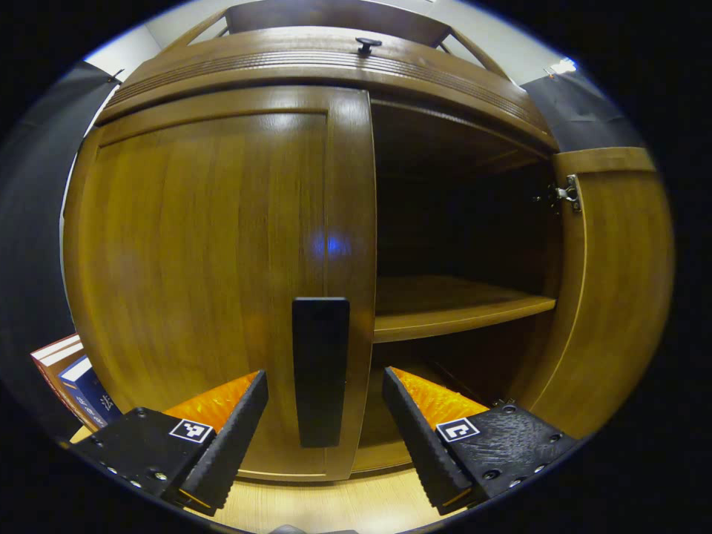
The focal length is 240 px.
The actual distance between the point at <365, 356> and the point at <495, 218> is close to 32.9 centimeters.
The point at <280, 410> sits 14.9 centimeters from the camera.
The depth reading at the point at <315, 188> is 13.5 centimeters.
